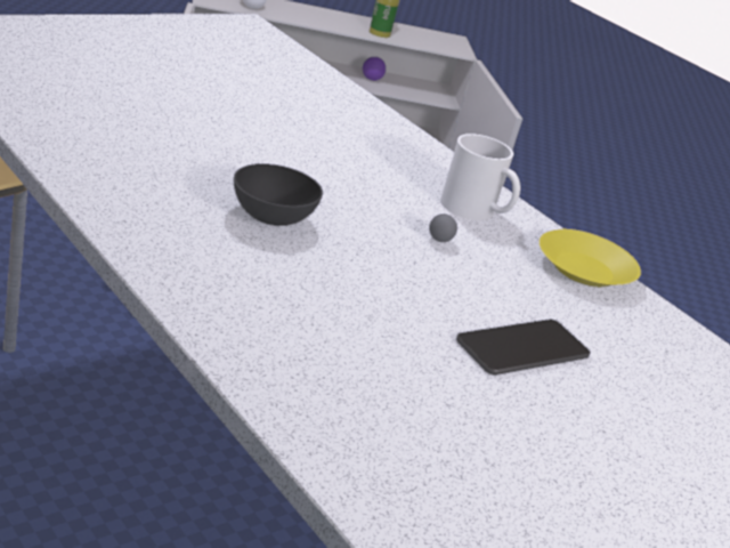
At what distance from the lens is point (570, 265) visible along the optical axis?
1.478m

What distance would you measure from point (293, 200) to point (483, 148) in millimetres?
314

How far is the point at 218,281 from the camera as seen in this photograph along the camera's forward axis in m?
1.243

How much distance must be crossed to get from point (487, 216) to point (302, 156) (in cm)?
29.1

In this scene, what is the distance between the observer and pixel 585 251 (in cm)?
152.0

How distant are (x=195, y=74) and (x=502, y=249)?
63.3cm

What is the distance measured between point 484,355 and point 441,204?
1.280 feet

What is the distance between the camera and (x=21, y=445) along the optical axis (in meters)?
2.244

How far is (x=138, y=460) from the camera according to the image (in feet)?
7.504

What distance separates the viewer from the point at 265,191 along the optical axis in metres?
1.435

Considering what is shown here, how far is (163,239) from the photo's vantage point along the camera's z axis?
4.252ft

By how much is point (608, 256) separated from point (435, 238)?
0.263m

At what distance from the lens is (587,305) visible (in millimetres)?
1399

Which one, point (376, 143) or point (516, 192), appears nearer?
point (516, 192)

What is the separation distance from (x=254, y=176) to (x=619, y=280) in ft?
1.705

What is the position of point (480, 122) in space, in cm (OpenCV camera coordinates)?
(30.0, -39.2, 274.9)

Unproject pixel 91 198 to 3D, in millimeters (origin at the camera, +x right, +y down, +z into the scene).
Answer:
(-346, -96, 1342)

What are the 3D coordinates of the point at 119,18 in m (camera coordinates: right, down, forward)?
(-0.445, -0.461, 1.917)

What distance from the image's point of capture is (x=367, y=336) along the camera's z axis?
1.216 metres

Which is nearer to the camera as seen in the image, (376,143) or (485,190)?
(485,190)
